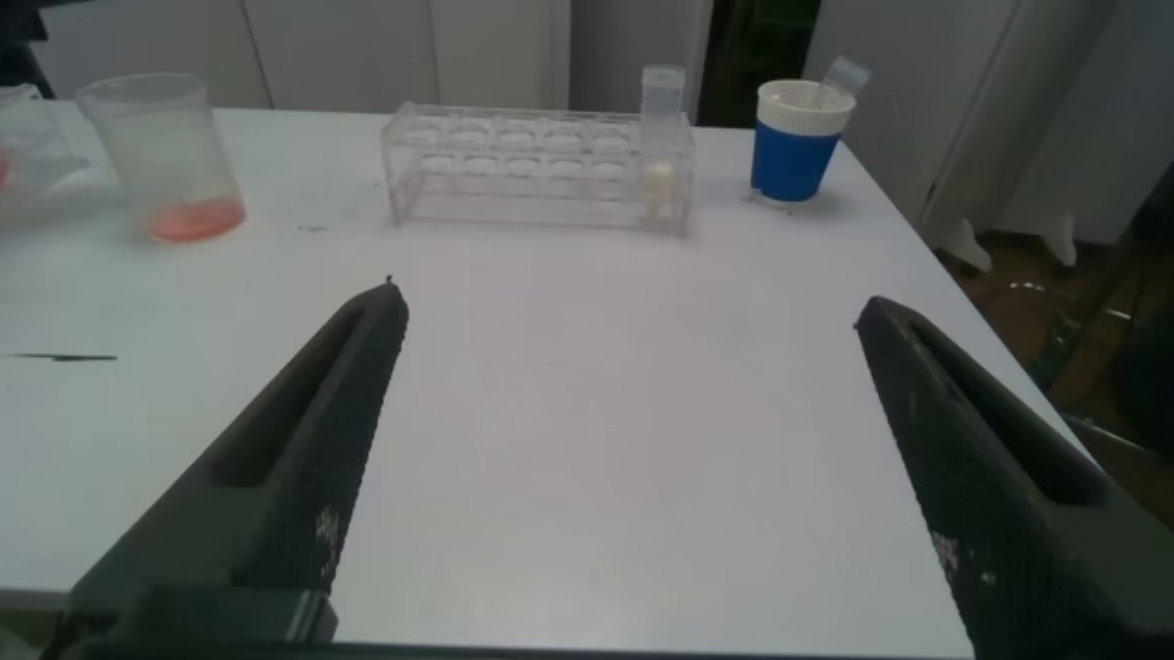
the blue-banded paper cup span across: 6.3 cm
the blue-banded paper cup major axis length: 10.2 cm
